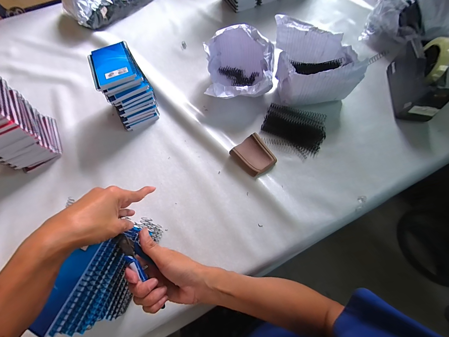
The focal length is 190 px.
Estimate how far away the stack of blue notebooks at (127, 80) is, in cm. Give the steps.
Opposite edges: (100, 48), (146, 125)
Physical size: about 23.6 cm
Size in pixels = sqrt((146 - 100)^2 + (125 - 48)^2) = 90 px
Distance from the camera = focal length * physical size / size in pixels = 190 * 23.6 / 90 = 49.8 cm
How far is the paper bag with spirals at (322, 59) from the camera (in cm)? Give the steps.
Opposite edges: (277, 64), (369, 64)
Physical size: about 24.6 cm
Size in pixels = 369 - 277 = 92 px
Distance from the camera = focal length * physical size / size in pixels = 190 * 24.6 / 92 = 50.8 cm
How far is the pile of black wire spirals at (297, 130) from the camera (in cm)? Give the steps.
Opposite edges: (261, 124), (325, 138)
Physical size: about 17.0 cm
Size in pixels = sqrt((325 - 261)^2 + (138 - 124)^2) = 66 px
Distance from the camera = focal length * physical size / size in pixels = 190 * 17.0 / 66 = 48.9 cm
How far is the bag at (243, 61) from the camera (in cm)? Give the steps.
Opposite edges: (238, 24), (238, 96)
Physical size: about 19.8 cm
Size in pixels = 96 - 24 = 72 px
Distance from the camera = focal length * physical size / size in pixels = 190 * 19.8 / 72 = 52.2 cm
